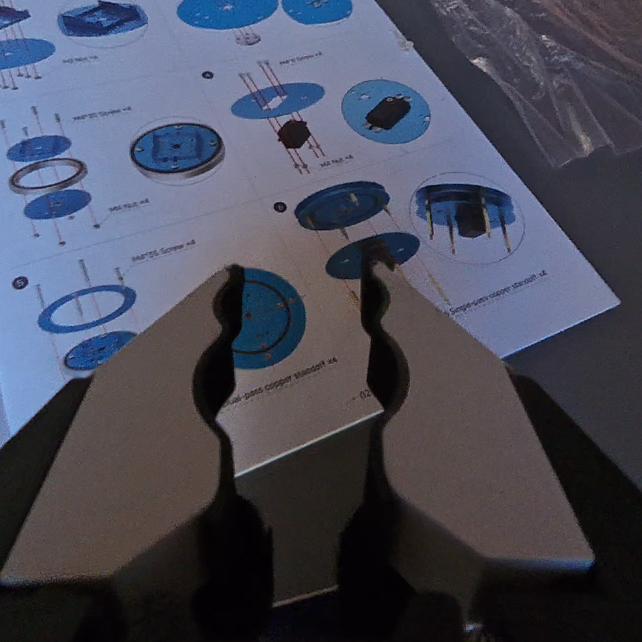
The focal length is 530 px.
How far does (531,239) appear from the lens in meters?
0.212

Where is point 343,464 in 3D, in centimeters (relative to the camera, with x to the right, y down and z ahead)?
(0.7, 4.4, 16.4)

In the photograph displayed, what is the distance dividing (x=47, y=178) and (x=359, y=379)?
0.139 metres

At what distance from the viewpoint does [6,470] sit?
7.5cm

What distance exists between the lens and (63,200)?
0.643 ft

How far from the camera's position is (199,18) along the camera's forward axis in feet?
0.834

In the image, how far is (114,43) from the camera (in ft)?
0.785

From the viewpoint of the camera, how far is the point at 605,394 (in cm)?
18.5

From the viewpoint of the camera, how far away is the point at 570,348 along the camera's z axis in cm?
19.2

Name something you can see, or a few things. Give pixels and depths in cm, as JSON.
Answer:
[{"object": "open instruction booklet", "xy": [155, 130], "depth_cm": 21.7}, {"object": "bag", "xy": [636, 48], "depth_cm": 27.6}]

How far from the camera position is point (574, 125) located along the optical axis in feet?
0.800

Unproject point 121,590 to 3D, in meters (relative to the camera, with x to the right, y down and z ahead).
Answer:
(-0.023, 0.032, 0.062)
